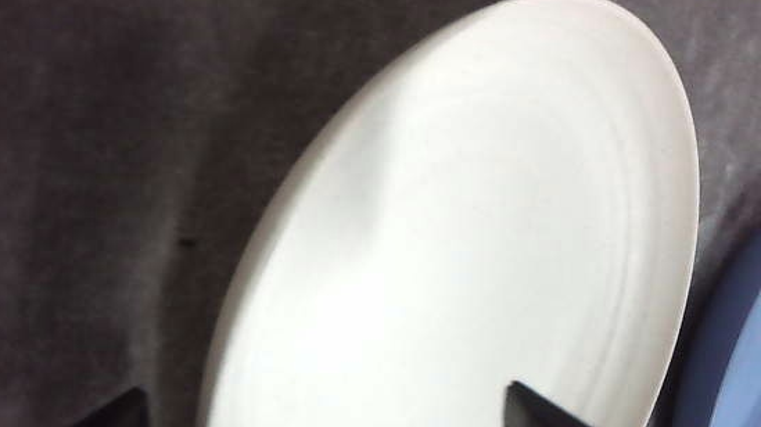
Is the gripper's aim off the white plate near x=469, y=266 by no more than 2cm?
No.

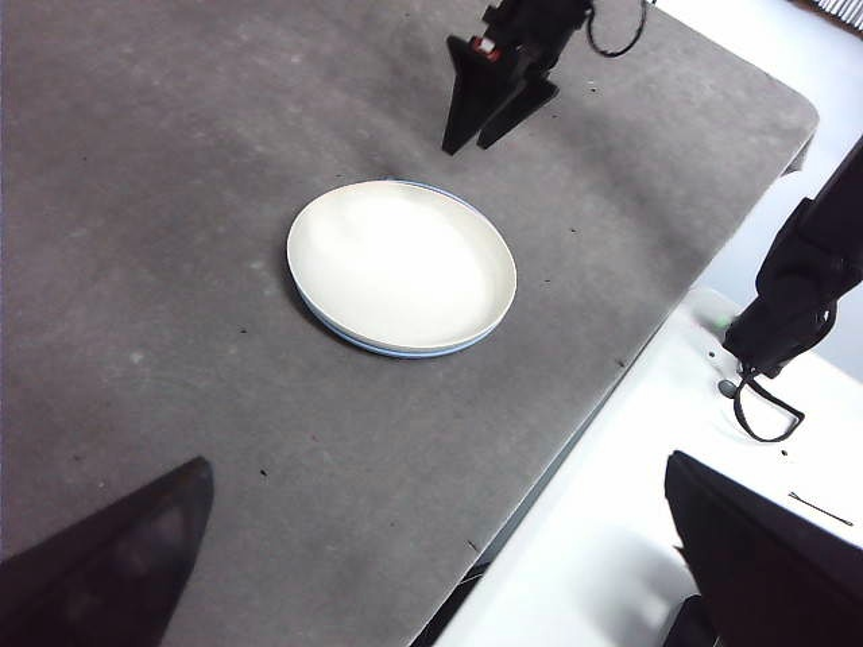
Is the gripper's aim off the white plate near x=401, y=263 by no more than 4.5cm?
No.

